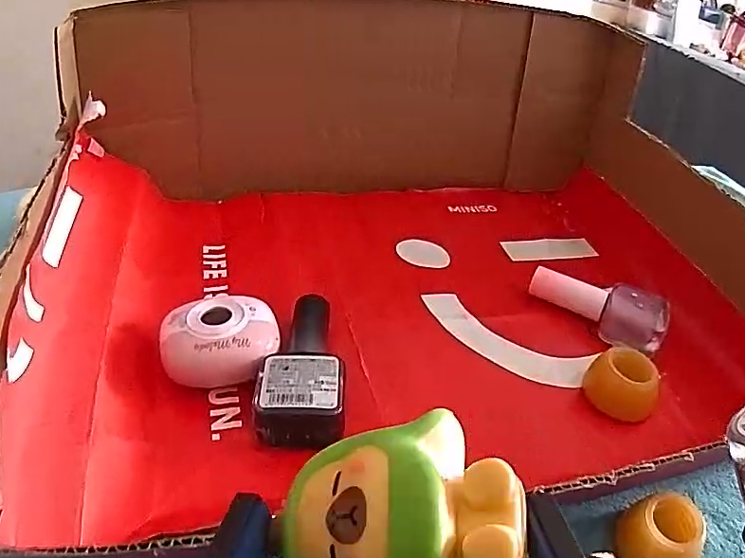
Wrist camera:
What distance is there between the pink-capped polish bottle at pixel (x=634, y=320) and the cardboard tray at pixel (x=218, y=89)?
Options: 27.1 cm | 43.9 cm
27.1 cm

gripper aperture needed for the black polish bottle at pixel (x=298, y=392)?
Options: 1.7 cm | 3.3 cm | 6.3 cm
3.3 cm

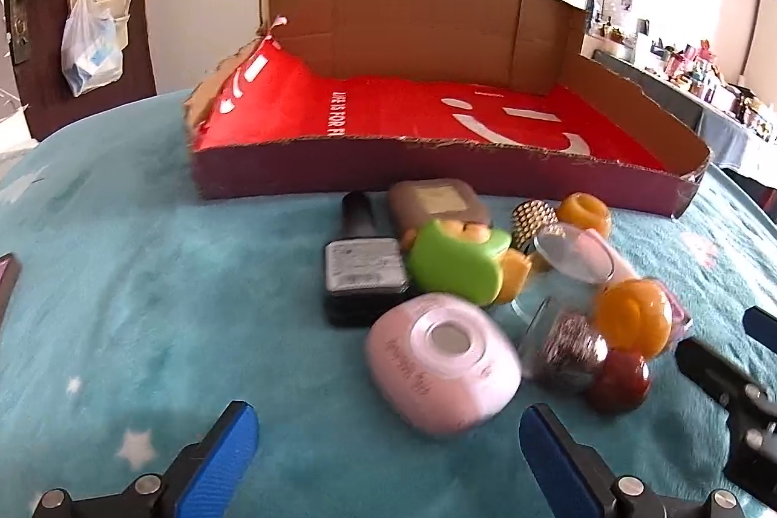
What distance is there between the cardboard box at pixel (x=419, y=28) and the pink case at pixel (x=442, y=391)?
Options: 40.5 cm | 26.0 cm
40.5 cm

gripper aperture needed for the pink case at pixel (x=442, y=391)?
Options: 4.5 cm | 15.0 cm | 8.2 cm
4.5 cm

